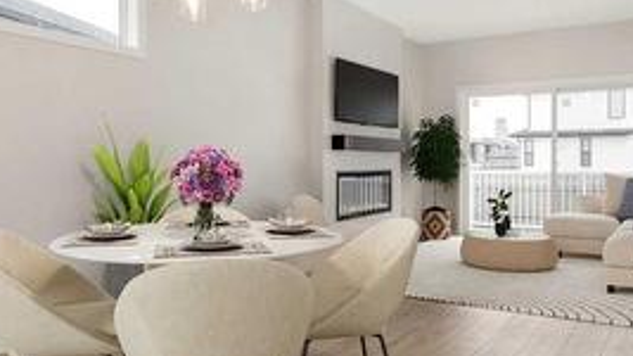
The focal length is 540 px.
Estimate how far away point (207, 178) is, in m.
2.037
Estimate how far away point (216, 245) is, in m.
1.902
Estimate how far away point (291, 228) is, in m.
2.390
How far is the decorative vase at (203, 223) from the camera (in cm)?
211.3
